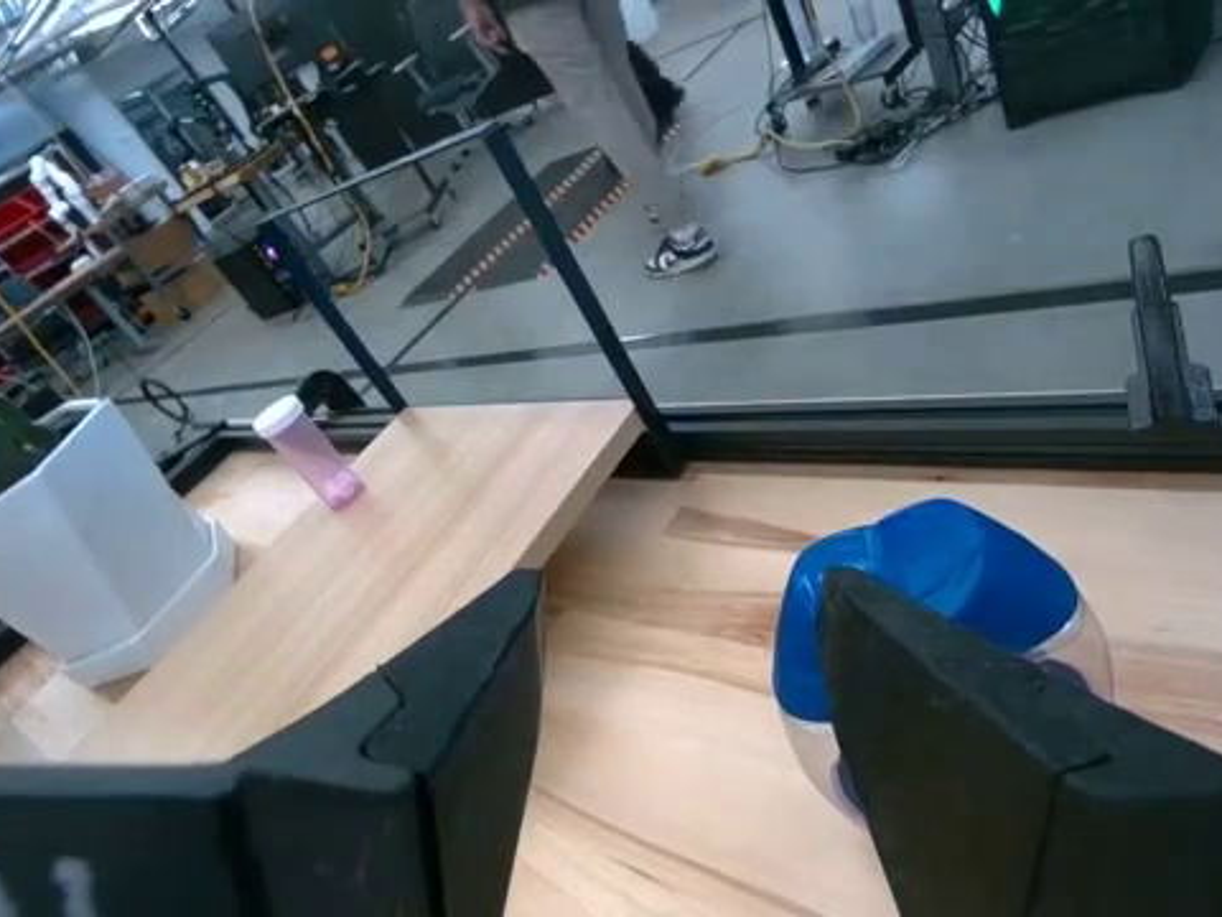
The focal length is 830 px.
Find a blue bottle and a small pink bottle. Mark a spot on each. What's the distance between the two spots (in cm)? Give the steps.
Blue bottle: at (940, 551), depth ≈ 17.2 cm
Small pink bottle: at (283, 424), depth ≈ 42.2 cm
Offset across the image ≈ 23.8 cm
Depth offset = 42.2 - 17.2 = 25.0 cm
Total distance = sqrt(offset across the image^2 + depth offset^2) = sqrt(23.8^2 + 25.0^2) = 34.5 cm
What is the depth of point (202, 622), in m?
0.423
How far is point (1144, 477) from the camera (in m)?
0.273
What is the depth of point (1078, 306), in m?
1.512
